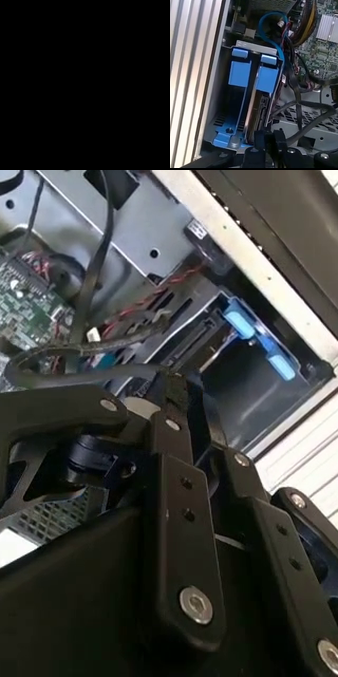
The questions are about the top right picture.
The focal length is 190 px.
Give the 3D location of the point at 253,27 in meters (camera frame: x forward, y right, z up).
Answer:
(0.260, -0.001, 0.078)

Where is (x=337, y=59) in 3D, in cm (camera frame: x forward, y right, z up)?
(33.7, 14.7, 4.4)

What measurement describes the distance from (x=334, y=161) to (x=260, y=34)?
19.8 cm

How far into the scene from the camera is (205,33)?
1.170ft

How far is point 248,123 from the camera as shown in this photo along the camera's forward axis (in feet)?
0.73

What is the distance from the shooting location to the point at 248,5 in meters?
0.23

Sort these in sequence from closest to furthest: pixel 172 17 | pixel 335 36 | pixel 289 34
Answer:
pixel 289 34
pixel 335 36
pixel 172 17

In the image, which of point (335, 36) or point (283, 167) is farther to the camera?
point (335, 36)

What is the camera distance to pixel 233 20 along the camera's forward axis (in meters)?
0.21

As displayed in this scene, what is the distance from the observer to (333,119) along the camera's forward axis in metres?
0.35

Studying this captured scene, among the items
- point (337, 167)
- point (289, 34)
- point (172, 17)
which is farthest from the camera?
point (172, 17)

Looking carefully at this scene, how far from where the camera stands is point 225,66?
238 millimetres

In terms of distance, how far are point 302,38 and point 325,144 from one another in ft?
0.51

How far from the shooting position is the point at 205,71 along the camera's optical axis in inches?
14.49

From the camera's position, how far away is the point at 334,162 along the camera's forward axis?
9.8 centimetres

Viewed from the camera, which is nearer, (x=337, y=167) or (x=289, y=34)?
(x=337, y=167)

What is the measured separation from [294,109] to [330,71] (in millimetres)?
93

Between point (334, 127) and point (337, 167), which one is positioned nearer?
point (337, 167)

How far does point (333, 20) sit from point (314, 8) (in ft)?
0.29

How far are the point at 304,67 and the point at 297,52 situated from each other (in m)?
0.03

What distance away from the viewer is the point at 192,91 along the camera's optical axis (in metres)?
0.38

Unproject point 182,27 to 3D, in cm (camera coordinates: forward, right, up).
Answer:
(35.5, -13.4, 10.6)

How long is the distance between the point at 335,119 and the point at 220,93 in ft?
0.72
